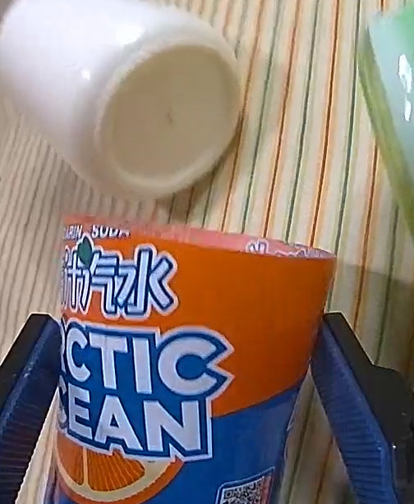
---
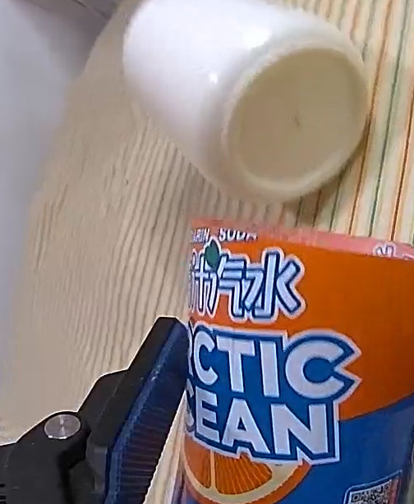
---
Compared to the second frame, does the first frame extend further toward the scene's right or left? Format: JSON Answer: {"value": "right"}
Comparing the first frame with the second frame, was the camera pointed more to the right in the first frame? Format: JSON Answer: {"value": "yes"}
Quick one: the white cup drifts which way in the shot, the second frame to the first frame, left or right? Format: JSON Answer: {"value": "left"}
